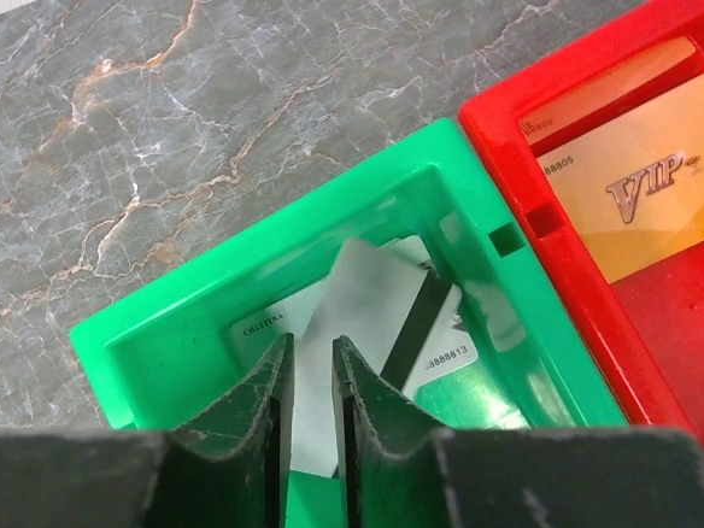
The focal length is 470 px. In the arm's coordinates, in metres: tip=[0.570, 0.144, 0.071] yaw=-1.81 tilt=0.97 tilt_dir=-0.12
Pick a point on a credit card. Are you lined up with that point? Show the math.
Credit card: pixel (627, 181)
Spot straight below the gripper: (325, 343)
Error right in the image ≈ 0.112 m
Error up in the image ≈ 0.059 m
Image right, in the arm's axes = (cos(yaw), sin(yaw)) = (cos(-1.81), sin(-1.81)) = (-0.237, -0.972)
Image up, in the arm's axes = (-sin(yaw), cos(yaw)) = (0.972, -0.237)
Move = error right × image right + error up × image up = 0.112 × (-0.237, -0.972) + 0.059 × (0.972, -0.237) = (0.031, -0.123) m
New position = tip + move = (0.570, 0.144) + (0.031, -0.123) = (0.601, 0.021) m
Length of the move = √(0.031² + (-0.123)²) = 0.127 m
Lined up (within 0.02 m)? 0.127 ≥ 0.02, so no
